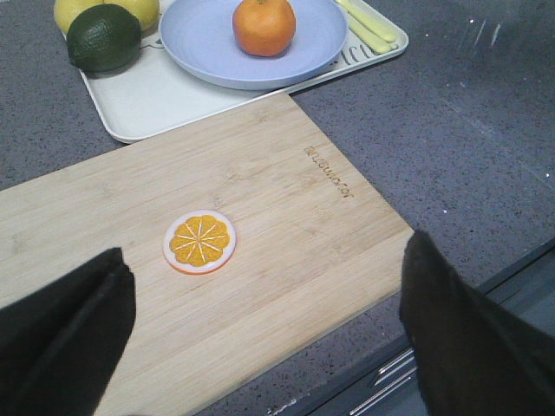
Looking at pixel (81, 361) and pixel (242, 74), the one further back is pixel (242, 74).
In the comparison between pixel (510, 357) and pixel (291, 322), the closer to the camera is pixel (510, 357).
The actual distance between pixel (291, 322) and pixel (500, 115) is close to 32.0 centimeters.
